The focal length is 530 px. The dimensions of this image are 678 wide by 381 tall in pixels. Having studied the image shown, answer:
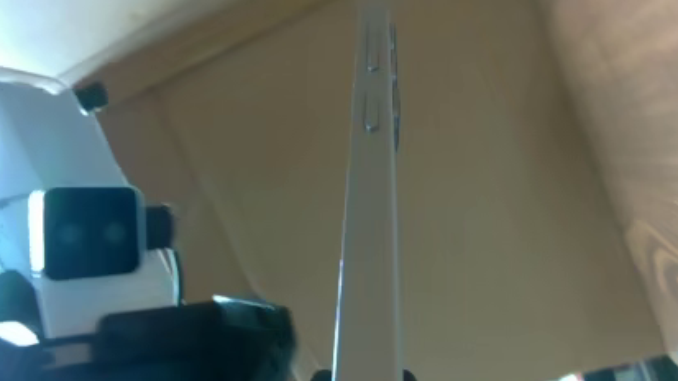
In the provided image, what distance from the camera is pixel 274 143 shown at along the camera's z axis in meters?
0.828

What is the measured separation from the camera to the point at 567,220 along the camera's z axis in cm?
73.6

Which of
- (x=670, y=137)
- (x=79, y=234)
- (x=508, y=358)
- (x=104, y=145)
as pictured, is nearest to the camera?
(x=79, y=234)

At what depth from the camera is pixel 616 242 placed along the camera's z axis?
0.724 metres

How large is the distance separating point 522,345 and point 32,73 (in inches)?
33.48

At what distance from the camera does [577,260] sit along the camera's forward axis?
2.428 feet

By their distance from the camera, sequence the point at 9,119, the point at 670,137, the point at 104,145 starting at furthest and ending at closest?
the point at 9,119 > the point at 104,145 > the point at 670,137

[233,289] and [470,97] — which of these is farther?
[233,289]

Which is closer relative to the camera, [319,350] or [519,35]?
[519,35]

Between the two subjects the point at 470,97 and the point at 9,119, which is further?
the point at 9,119

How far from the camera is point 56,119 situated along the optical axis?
2175 millimetres

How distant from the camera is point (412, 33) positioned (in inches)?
29.64

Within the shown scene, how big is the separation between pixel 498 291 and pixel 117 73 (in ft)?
2.281

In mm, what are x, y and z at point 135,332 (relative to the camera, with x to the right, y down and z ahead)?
(-83, 58, 220)

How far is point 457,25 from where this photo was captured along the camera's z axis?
73.6cm

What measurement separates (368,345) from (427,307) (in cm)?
76.1

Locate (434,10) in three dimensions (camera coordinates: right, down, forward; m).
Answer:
(0.134, -0.251, 0.741)

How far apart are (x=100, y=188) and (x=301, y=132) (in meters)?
0.580

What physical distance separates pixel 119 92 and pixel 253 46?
0.249 metres

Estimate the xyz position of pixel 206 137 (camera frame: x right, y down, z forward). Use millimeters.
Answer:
(-210, -84, 860)

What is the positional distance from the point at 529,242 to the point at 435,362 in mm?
236

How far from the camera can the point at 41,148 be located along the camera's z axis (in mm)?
2109

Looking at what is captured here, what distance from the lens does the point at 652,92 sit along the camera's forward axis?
0.414 m
